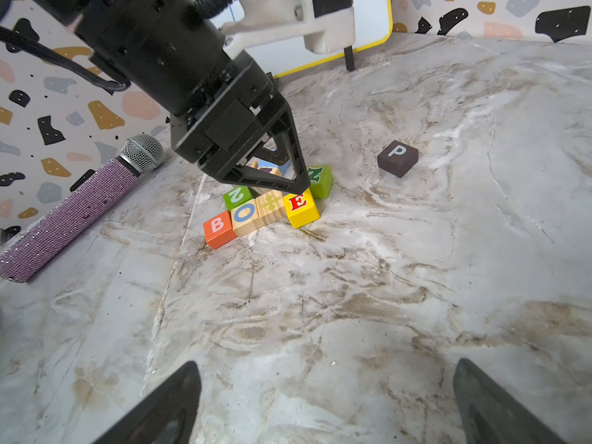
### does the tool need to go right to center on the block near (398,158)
Yes

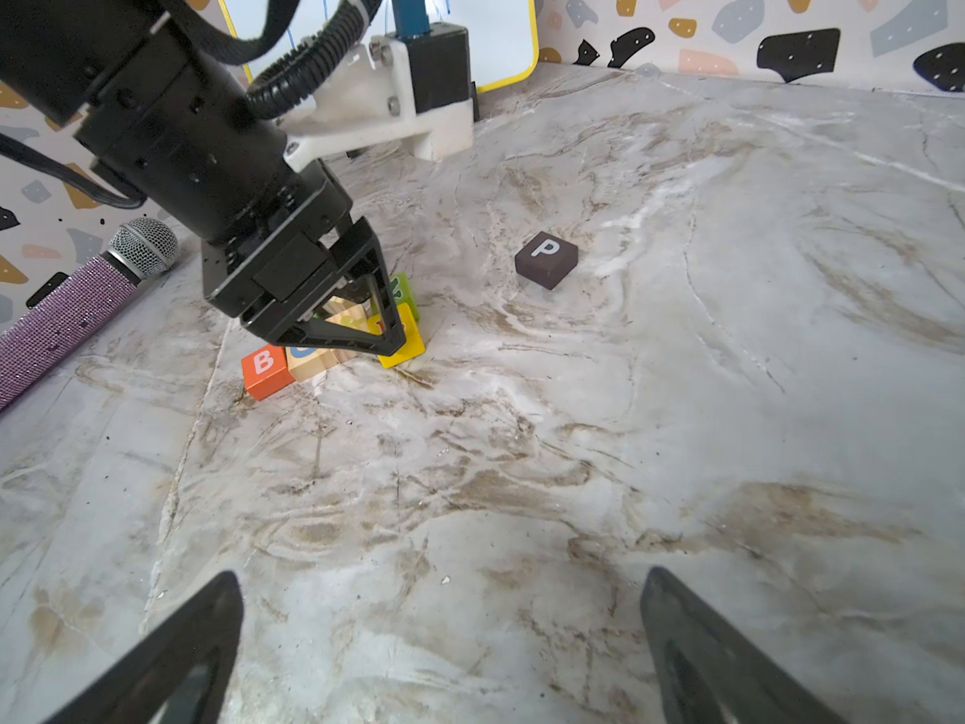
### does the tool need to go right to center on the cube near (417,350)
No

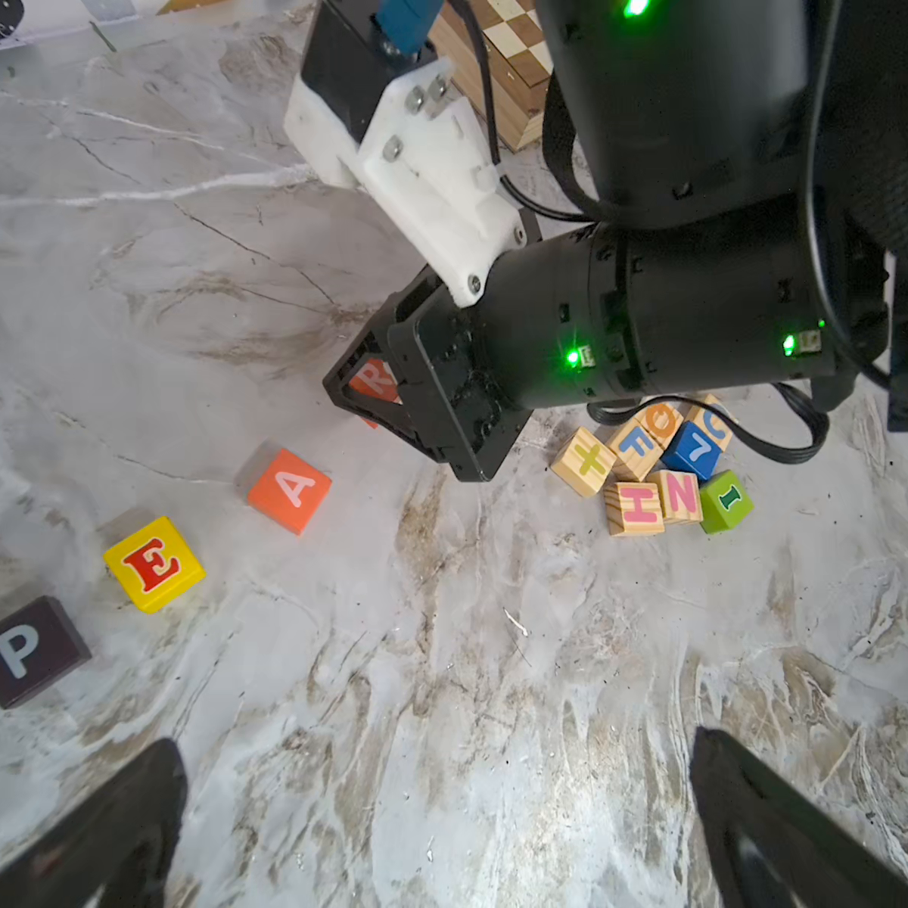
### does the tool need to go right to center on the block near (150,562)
No

